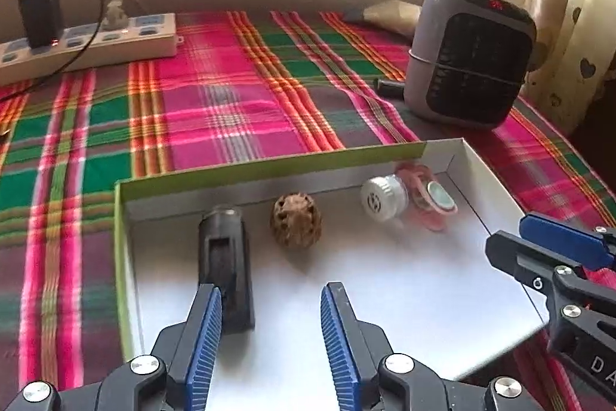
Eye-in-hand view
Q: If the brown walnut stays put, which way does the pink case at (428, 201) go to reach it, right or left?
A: left
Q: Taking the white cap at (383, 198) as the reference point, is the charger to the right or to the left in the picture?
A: left
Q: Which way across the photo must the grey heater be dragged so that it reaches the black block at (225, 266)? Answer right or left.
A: left
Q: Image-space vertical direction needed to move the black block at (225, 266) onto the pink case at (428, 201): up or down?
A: up
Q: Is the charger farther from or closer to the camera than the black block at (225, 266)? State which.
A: farther
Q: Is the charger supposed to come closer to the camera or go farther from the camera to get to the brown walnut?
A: closer
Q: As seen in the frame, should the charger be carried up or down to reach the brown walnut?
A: down
